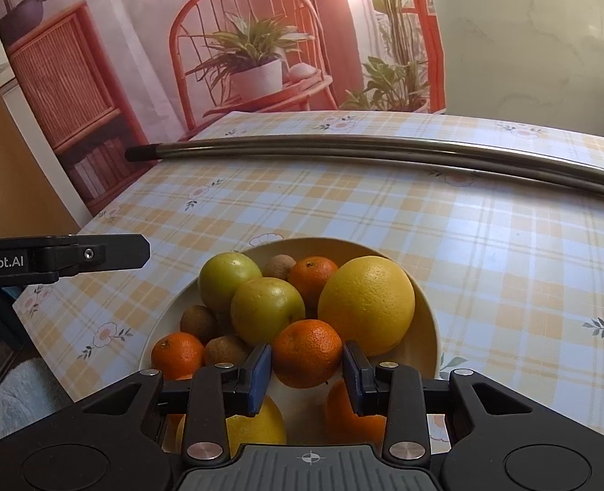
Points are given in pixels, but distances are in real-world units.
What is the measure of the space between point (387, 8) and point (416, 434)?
114.1 cm

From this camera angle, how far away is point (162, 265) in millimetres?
343

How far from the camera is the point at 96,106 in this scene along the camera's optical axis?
62.9 centimetres

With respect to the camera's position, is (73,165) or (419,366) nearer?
(419,366)

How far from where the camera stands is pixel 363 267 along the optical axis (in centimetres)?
19.5

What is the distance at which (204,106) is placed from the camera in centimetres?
77.8

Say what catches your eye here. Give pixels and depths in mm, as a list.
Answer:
- grapefruit [366, 304]: 177 mm
- fruit bowl [428, 325]: 185 mm
- mandarin [307, 352]: 128 mm

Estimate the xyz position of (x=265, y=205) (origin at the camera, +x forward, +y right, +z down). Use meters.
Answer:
(0.375, -0.040, -0.043)

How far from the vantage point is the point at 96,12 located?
1.702 ft

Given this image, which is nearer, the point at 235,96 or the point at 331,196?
the point at 331,196

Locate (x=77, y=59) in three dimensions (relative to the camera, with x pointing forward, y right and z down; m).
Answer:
(0.550, -0.486, -0.416)

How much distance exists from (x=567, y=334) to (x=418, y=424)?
18.8 cm

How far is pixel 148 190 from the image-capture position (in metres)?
0.51

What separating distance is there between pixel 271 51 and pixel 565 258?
0.81 metres

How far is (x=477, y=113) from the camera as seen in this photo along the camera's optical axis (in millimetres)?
1216

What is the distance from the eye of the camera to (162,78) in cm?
68.8

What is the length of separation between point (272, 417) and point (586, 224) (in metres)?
0.30

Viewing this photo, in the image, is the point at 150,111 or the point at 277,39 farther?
the point at 277,39
